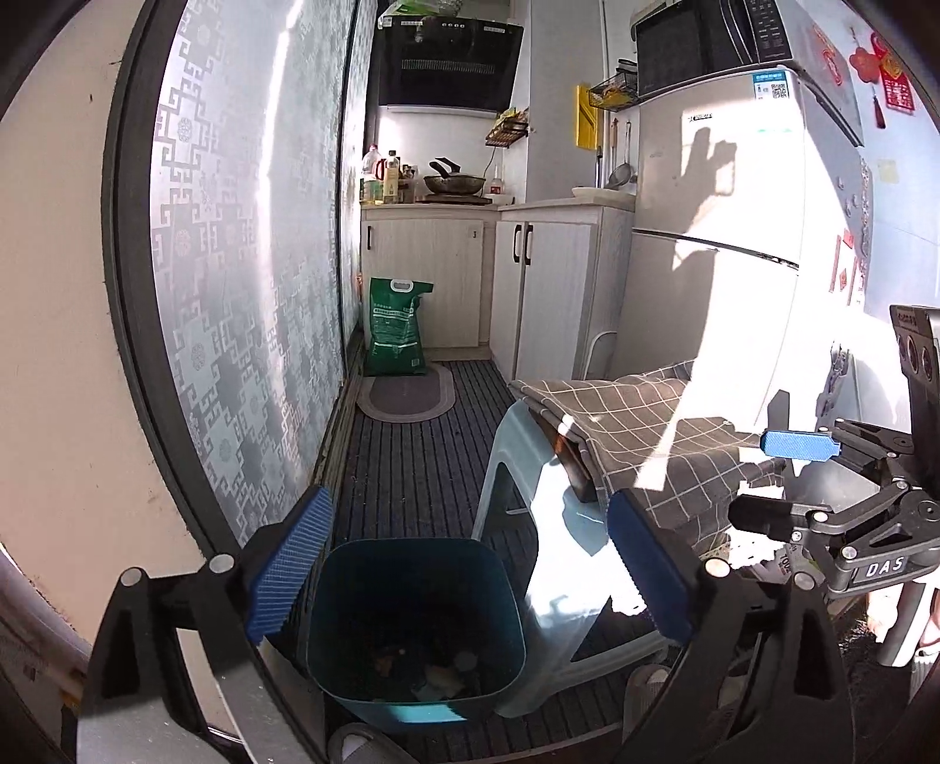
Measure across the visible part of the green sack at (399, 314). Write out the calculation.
Physical size: about 40.9 cm
Opposite edges: (396, 374), (401, 280)
Apparent size = sqrt((401 - 396)^2 + (374 - 280)^2) = 94 px
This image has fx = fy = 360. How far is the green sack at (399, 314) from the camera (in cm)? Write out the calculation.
Depth = focal length * physical size / apparent size = 360 * 40.9 / 94 = 156.6 cm
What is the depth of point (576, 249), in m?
0.78
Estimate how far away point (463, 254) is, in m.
1.50
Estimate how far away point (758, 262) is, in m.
0.35
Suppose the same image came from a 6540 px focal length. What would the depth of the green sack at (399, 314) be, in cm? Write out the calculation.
Depth = focal length * physical size / apparent size = 6540 * 40.9 / 94 = 2845.6 cm
